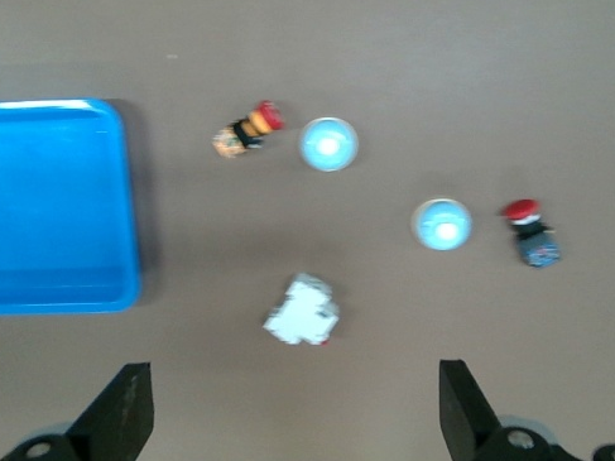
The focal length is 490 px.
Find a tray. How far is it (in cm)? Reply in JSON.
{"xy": [28, 231], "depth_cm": 62.3}
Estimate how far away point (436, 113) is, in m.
0.57
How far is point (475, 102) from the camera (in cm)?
57.1
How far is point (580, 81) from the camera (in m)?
0.56
